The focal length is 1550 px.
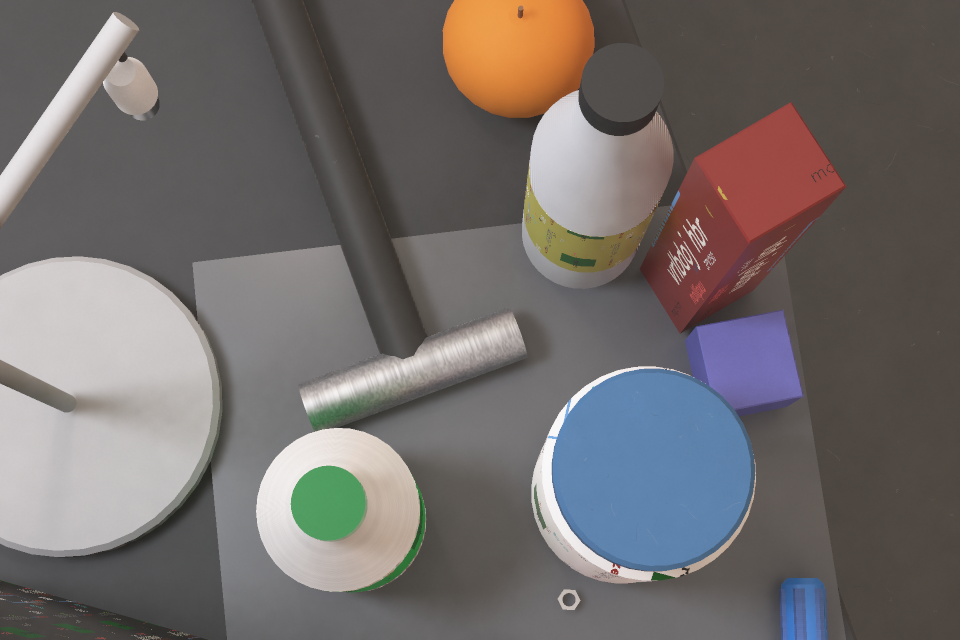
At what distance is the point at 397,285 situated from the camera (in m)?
0.760

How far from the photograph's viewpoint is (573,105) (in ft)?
2.033

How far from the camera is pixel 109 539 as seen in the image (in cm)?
74.7

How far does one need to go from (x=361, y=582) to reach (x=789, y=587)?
0.215m

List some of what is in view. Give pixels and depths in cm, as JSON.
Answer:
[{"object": "plug", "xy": [133, 89], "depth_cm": 53.4}, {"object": "box", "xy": [739, 216], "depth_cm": 58.2}]

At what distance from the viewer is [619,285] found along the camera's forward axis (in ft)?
2.571

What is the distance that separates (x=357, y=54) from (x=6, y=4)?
18.5cm

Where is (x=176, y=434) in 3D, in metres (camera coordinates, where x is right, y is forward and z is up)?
(-0.148, 0.756, -0.056)

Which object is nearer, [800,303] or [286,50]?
[286,50]

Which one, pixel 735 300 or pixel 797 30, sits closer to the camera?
pixel 735 300

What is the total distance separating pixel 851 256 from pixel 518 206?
3.179ft

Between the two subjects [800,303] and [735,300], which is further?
[800,303]

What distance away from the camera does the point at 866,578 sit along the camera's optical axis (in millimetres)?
1621

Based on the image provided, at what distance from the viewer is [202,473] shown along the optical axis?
76.0cm

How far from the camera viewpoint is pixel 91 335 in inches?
30.10

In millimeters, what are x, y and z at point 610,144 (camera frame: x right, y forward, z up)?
(49, 587, 66)

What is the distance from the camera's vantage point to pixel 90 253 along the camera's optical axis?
0.787 meters

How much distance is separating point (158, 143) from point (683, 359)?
28.9 centimetres
